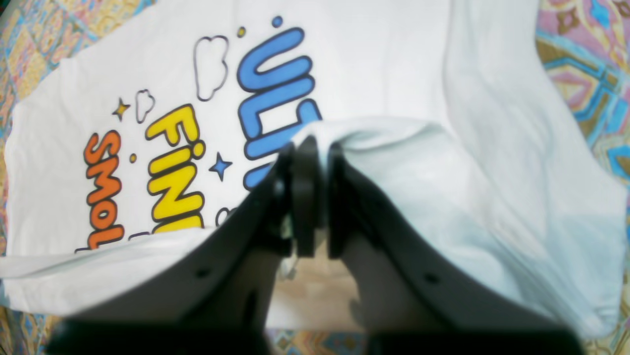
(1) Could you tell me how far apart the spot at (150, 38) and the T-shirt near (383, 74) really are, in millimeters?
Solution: 280 millimeters
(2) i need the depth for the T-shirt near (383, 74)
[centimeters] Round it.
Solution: 19 centimeters
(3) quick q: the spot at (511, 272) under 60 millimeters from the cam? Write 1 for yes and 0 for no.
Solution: 0
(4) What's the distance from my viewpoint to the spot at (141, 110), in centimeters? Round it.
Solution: 30 centimeters
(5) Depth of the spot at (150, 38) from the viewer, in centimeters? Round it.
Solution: 31 centimeters
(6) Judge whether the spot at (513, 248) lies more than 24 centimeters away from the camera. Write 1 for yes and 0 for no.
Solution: 0
